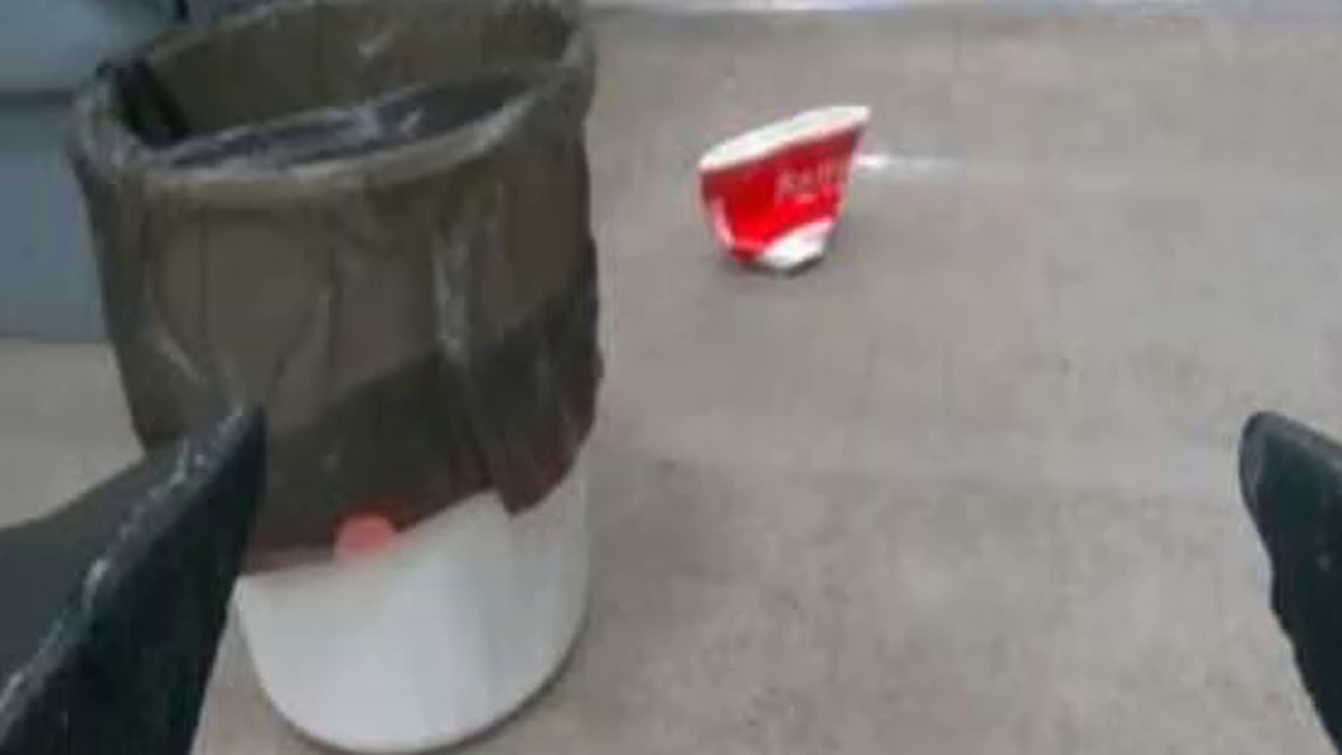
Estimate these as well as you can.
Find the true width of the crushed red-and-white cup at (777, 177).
Probably around 4.9 inches.
